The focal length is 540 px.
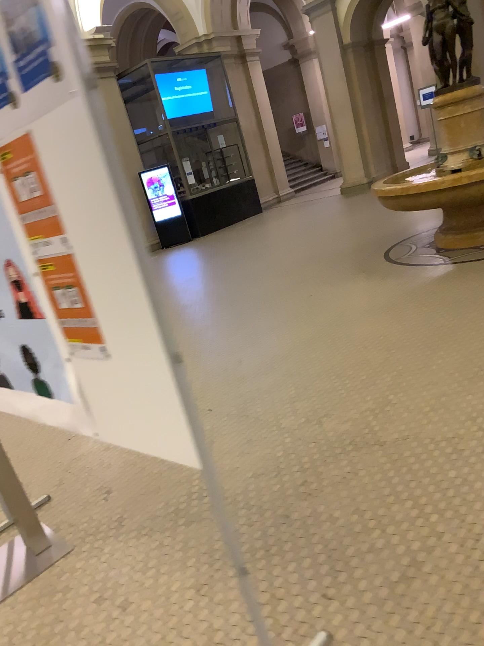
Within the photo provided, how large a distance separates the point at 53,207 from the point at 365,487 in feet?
5.54

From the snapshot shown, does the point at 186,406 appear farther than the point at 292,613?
No

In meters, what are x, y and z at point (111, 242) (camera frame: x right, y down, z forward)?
(-0.29, -0.17, 1.21)

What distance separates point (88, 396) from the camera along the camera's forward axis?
158cm

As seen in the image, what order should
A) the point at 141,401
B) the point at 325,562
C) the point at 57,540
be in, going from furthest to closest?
1. the point at 57,540
2. the point at 325,562
3. the point at 141,401

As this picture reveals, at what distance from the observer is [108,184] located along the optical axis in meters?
1.14

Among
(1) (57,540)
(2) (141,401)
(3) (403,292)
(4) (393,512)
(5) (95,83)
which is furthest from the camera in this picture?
(3) (403,292)

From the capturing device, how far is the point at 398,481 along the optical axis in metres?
2.24

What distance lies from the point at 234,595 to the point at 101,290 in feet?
4.15

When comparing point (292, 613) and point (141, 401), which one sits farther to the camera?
point (292, 613)

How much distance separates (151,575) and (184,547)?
169 mm

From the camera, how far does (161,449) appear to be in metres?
1.39

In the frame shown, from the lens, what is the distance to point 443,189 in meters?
4.97

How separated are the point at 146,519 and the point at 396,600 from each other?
47.4 inches

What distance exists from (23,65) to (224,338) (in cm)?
357

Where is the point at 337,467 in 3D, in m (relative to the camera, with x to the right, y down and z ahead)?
(0.45, 0.69, 2.47)

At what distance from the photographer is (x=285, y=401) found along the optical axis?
327 cm

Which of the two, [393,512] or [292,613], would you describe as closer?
[292,613]

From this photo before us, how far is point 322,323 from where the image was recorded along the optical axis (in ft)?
14.6

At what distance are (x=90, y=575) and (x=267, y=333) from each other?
2.67m

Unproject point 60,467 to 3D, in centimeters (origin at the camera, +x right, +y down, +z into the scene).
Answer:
(-108, 90, 321)

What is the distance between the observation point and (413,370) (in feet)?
10.4

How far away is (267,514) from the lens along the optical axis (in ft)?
7.46
